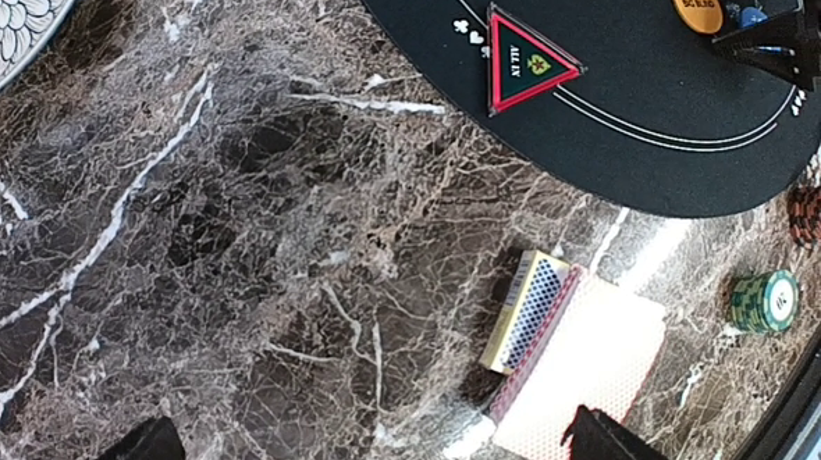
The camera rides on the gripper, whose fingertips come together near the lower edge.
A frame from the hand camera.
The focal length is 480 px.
> Say how the jaws should travel, in their own frame, to arrive at the red-edged triangular marker at 529,64.
a) left: 93 millimeters; up: 51 millimeters; forward: 206 millimeters b) left: 93 millimeters; down: 51 millimeters; forward: 206 millimeters c) right: 93 millimeters; up: 51 millimeters; forward: 206 millimeters d) right: 93 millimeters; down: 51 millimeters; forward: 206 millimeters
c)
> How far in front of the end effector tip, along its axis, is the orange BIG BLIND button at 699,6?
a) 383 millimeters b) 245 millimeters
b)
> How far is the black disc at 668,129 in front of your fingers, counting only the gripper's forward direction?
a) 288 millimeters b) 194 millimeters
b)
> Relative to the hand, does the black disc at 668,129 fall on the left or right?
a) left b) right
b)
> Is the orange BIG BLIND button at 699,6 left or right of the gripper, and by how much?
a) left: 244 millimeters b) right: 244 millimeters
b)
